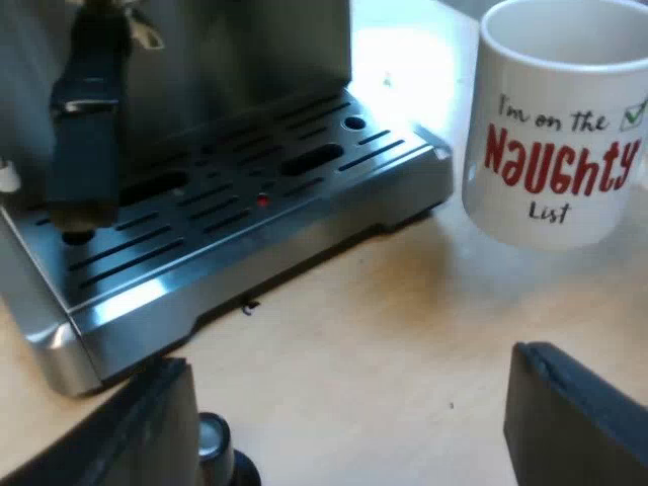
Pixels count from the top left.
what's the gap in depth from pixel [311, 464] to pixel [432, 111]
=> 26.5 centimeters
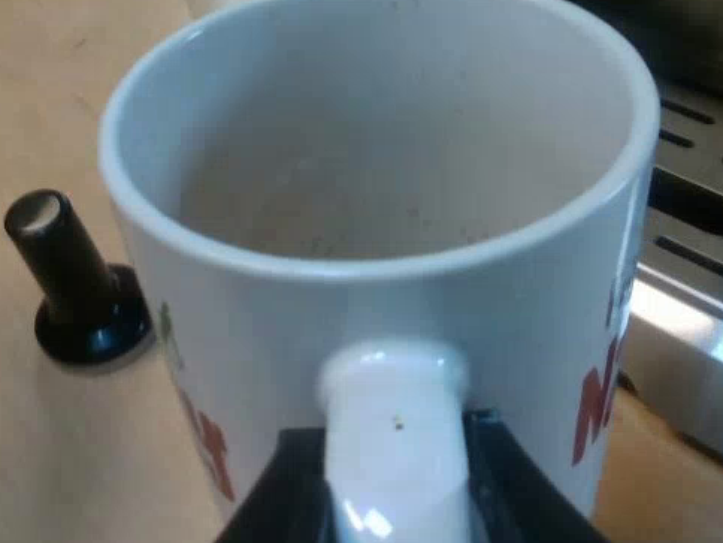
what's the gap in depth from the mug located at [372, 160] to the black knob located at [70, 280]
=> 17.8 centimeters
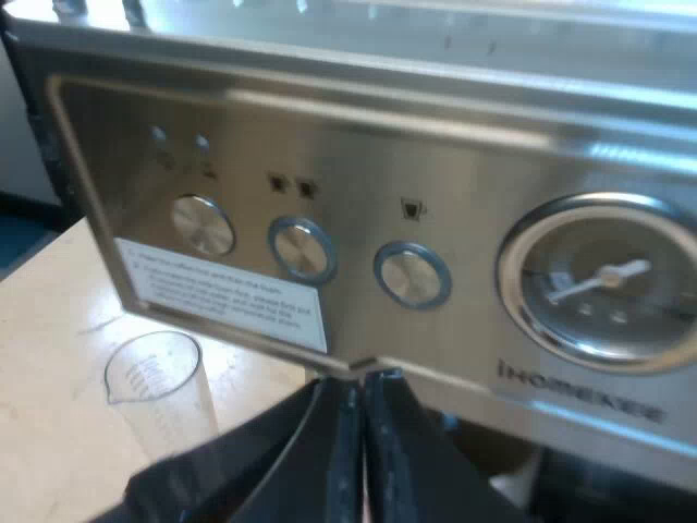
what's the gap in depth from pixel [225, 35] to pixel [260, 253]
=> 3.2 centimeters
